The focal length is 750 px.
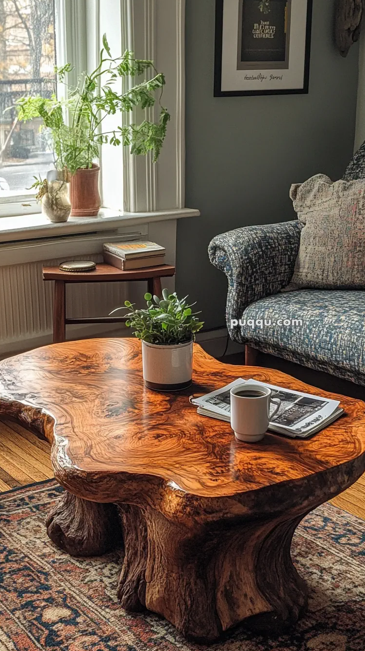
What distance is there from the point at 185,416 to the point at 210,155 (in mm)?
1962

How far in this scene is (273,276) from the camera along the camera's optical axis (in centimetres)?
303

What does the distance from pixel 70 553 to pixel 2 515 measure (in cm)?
32

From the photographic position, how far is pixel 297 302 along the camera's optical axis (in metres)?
2.87

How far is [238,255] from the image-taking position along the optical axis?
9.67ft

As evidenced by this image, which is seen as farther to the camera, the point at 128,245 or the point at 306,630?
the point at 128,245

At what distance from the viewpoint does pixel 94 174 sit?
3147mm

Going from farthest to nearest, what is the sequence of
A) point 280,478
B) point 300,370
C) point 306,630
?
point 300,370 > point 306,630 > point 280,478

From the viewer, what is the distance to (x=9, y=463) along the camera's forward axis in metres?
2.59

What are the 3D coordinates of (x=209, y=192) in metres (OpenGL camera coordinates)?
(0.12, 0.62, -3.48)

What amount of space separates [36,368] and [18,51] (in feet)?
5.35

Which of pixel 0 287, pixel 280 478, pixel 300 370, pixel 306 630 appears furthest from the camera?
pixel 300 370

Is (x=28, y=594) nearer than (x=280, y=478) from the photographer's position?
No

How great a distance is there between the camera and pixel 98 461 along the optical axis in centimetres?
153

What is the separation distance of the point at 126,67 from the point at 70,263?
790 mm

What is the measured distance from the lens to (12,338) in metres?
3.06

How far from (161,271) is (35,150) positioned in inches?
31.8

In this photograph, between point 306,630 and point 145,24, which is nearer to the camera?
point 306,630

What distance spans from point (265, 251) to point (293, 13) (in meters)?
1.29

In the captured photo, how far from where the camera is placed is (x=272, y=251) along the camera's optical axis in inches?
119

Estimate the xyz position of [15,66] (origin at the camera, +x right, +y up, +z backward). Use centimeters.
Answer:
(-69, 107, -309)

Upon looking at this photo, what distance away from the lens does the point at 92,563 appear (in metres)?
1.98

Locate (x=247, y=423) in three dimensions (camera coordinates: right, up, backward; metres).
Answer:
(0.14, -0.21, -1.59)
